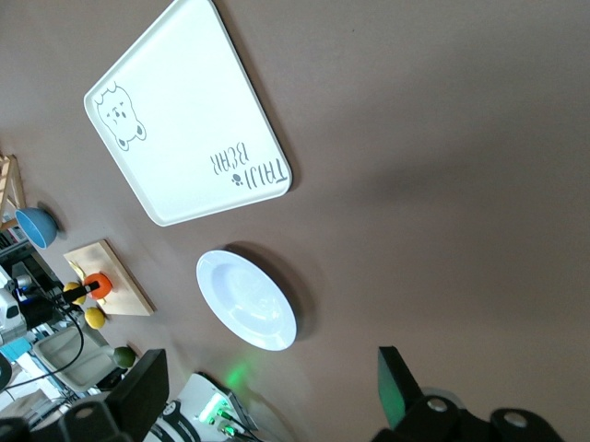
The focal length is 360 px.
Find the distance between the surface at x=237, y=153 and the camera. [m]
~0.497 metres
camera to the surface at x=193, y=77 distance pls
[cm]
~47.2 centimetres
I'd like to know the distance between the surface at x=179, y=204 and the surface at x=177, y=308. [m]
~0.361 metres
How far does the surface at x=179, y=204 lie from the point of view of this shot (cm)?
~63.9 centimetres
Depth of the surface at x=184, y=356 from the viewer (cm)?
~102.8 centimetres
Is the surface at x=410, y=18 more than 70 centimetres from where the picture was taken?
Nope
